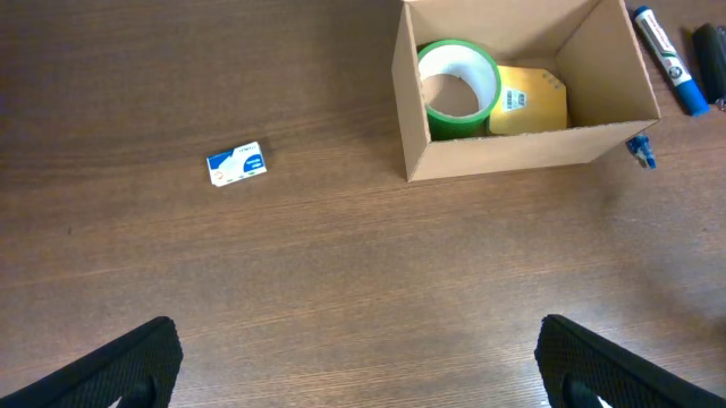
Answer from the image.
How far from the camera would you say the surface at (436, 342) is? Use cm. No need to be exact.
approx. 35 cm
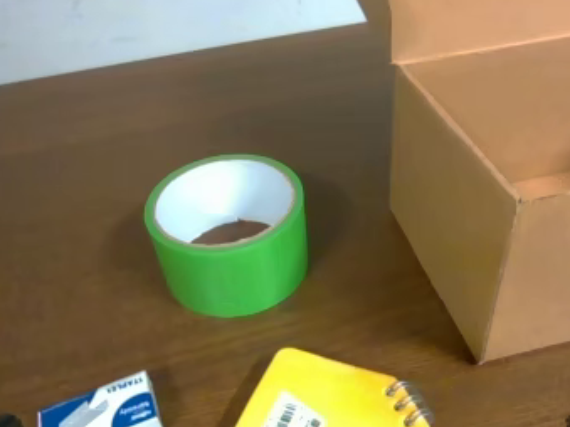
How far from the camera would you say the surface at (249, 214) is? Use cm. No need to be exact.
approx. 36 cm
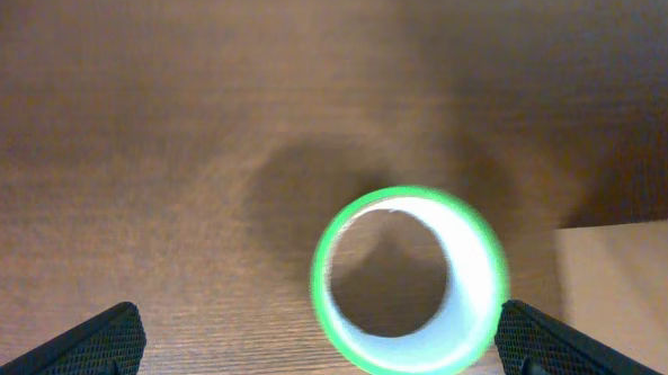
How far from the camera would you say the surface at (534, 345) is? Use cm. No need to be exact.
approx. 8 cm
